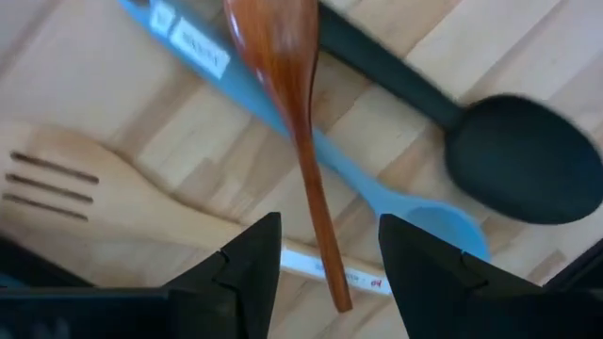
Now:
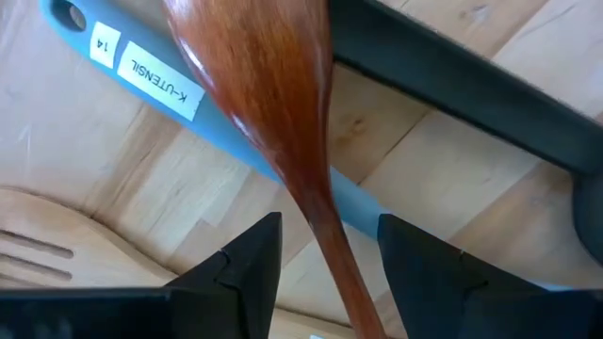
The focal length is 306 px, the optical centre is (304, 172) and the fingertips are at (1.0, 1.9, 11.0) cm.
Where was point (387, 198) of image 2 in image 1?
[342, 143]
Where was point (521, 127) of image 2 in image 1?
[417, 96]
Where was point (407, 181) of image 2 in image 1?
[354, 132]
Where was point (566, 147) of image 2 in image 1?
[441, 113]
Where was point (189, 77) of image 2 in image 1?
[223, 48]
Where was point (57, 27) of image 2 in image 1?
[125, 1]
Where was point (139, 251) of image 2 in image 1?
[152, 183]
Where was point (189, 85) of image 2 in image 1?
[220, 53]
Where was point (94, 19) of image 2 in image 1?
[159, 1]
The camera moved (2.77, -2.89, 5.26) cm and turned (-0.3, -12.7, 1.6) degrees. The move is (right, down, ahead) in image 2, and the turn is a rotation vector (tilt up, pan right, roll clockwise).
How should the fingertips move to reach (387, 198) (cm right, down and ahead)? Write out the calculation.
In image 1: (342, 143)
Lens distortion: small
With the camera's turn undone = (342, 143) rotated by (0.3, 12.7, -1.6) degrees = (413, 138)
Parallax in y = 138 - 198 = -60 px
Pixels from centre = 138 - 172 = -34 px
Depth = (focal length * move down - pixels from centre * move ahead) / parallax = (306 * (-2.89) - (-34) * 5.26) / (-60) = (-884.34 - (-178.84)) / (-60) = -705.5 / (-60) = 11.8 cm
Right of the camera = (x - centre x) * depth / focal length = (387 - 304) * 11.8 / 306 = 3.2 cm
Down from the camera = (y - centre y) * depth / focal length = (198 - 172) * 11.8 / 306 = 1.0 cm
Offset = (right, down, depth) - fingertips = (3.2, 1.0, 11.8) - (1.0, 1.9, 11.0) = (2.2, -0.9, 0.8) cm
Between the fingers? maybe
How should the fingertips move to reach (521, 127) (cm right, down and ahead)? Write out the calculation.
In image 1: (417, 96)
Lens distortion: small
With the camera's turn undone = (417, 96) rotated by (0.3, 12.7, -1.6) degrees = (500, 81)
Parallax in y = 81 - 127 = -46 px
Pixels from centre = 81 - 172 = -91 px
Depth = (focal length * move down - pixels from centre * move ahead) / parallax = (306 * (-2.89) - (-91) * 5.26) / (-46) = (-884.34 - (-478.66)) / (-46) = -405.68 / (-46) = 8.8 cm
Right of the camera = (x - centre x) * depth / focal length = (521 - 304) * 8.8 / 306 = 6.2 cm
Down from the camera = (y - centre y) * depth / focal length = (127 - 172) * 8.8 / 306 = -1.3 cm
Offset = (right, down, depth) - fingertips = (6.2, -1.3, 8.8) - (1.0, 1.9, 11.0) = (5.2, -3.2, -2.2) cm
Between the fingers? no
